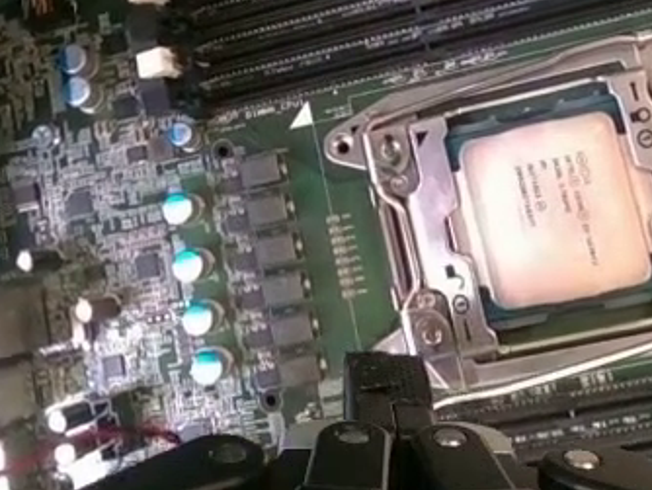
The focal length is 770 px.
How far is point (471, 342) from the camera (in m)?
0.185
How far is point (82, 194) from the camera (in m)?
0.212
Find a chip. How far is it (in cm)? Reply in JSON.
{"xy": [561, 207], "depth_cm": 18.3}
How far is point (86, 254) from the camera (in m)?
0.211
